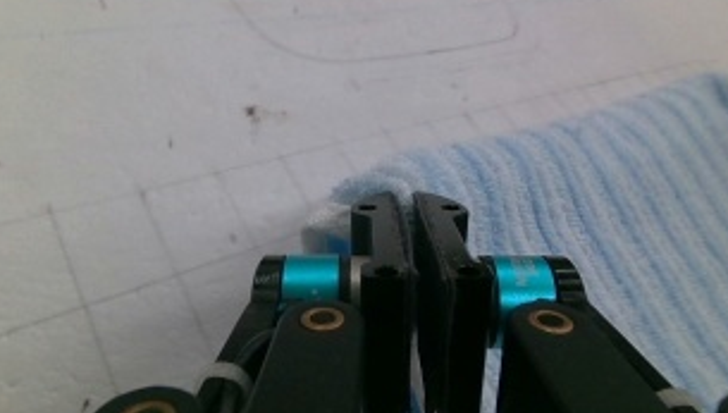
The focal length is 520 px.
Looking through the camera, the towel at column 612, row 201 is about 191 millimeters away.
Pixel column 430, row 13 lies at roughly 227 millimeters from the camera.
Comparing how far pixel column 325, row 158 and pixel column 514, row 44 are from the camera, the farther is pixel column 514, row 44.
As the crow flies, the towel at column 612, row 201 to pixel column 442, row 106 is 71 millimeters.
A string stretched from pixel column 514, row 44 to pixel column 528, row 182 would measure 96 millimeters.
In this image, the depth of pixel column 509, row 65 is roughly 228 millimeters.
